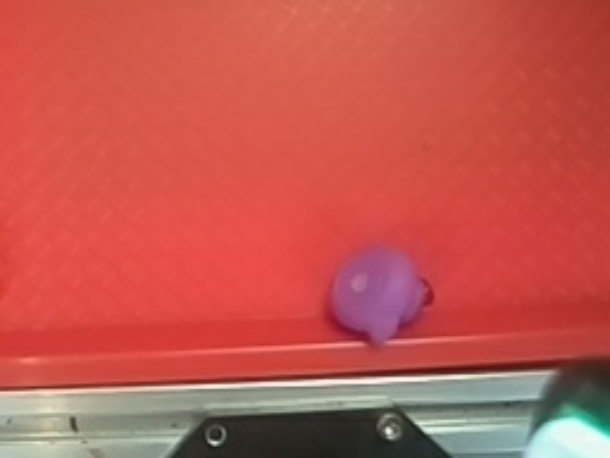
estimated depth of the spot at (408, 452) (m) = 0.27
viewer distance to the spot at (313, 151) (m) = 0.29
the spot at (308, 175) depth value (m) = 0.29
